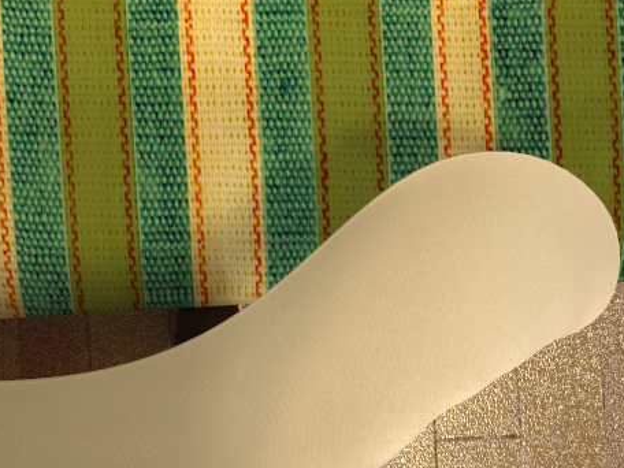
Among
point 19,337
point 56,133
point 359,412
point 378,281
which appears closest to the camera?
point 359,412

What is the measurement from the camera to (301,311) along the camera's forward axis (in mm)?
682

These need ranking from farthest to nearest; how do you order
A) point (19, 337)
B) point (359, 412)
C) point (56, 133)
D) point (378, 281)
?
point (19, 337)
point (56, 133)
point (378, 281)
point (359, 412)

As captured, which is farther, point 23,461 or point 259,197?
point 259,197

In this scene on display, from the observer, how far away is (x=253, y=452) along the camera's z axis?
0.57m

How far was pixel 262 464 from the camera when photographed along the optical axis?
563 mm

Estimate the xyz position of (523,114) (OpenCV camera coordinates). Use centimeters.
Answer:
(16, -9, 94)

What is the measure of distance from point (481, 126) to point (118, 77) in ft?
0.92

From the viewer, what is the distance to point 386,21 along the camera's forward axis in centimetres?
93

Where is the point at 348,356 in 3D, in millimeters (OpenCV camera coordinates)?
(18, 61, 620)

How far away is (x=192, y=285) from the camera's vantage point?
0.95 metres

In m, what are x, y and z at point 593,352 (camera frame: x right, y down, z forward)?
(0.29, 0.12, 1.32)

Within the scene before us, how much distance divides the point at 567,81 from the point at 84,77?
0.37 metres

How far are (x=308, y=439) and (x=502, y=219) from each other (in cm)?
22

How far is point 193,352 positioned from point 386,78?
0.29 m

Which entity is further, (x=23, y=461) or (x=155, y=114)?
(x=155, y=114)

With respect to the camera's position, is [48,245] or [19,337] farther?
[19,337]

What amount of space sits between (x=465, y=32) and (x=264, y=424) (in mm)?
443

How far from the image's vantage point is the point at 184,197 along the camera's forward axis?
924 millimetres

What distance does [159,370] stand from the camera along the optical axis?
74 centimetres

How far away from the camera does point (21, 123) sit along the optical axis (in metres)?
0.91

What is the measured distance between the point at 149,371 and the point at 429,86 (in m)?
0.33

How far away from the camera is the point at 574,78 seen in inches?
37.1
